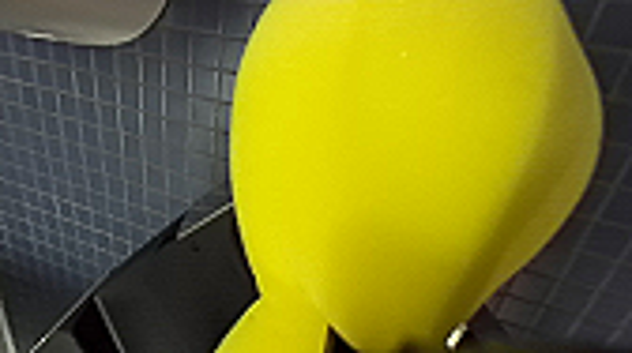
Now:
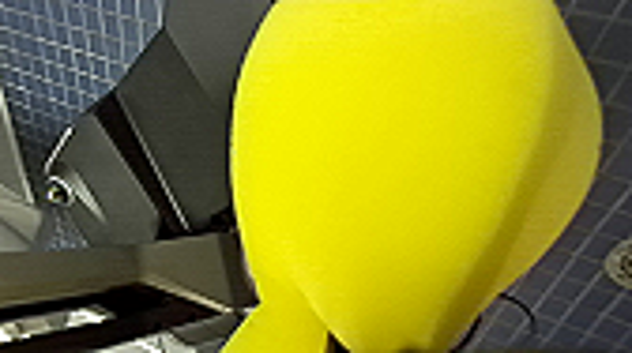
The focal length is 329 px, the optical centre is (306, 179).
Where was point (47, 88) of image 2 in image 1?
[30, 240]
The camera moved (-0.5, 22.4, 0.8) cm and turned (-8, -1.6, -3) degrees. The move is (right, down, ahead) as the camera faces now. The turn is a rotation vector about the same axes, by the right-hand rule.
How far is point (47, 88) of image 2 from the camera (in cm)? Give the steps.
In image 1: (30, 240)
Lens distortion: small
Without the rotation = (30, 240) rotated by (8, 1.6, 3) degrees = (47, 179)
Shift in y = 179 − 88 = 91 px
Pixels from centre = 179 − 179 = 0 px
Depth = (focal length × move down − pixels from centre × move ahead) ÷ shift = (329 × 22.4 − 0 × 0.8) ÷ 91 = (7369.6 − 0) ÷ 91 = 7369.6 ÷ 91 = 81.0 cm
